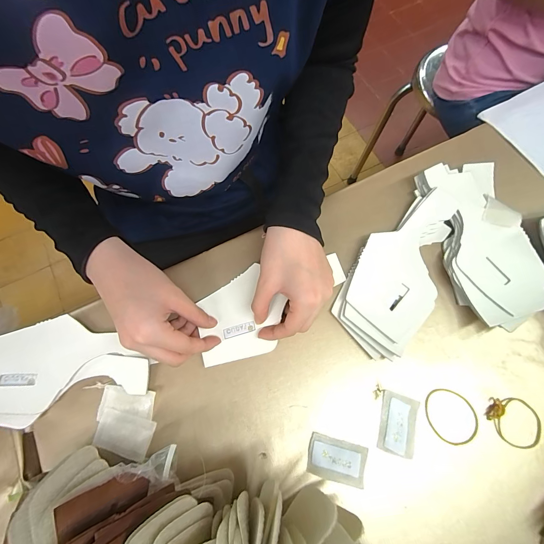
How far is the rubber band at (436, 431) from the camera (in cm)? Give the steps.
Edge pixels: (450, 389), (450, 445)
Real size ≈ 5.5 cm
Size in the image = 445 − 389 = 56 px
Focal length ≈ 290 px
Depth = focal length × real size / size in the image = 290 × 5.5 / 56 = 28.5 cm
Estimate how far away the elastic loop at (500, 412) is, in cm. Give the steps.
Edge pixels: (486, 419), (540, 419)
Real size ≈ 5.2 cm
Size in the image = 540 − 486 = 54 px
Depth = focal length × real size / size in the image = 290 × 5.2 / 54 = 27.9 cm
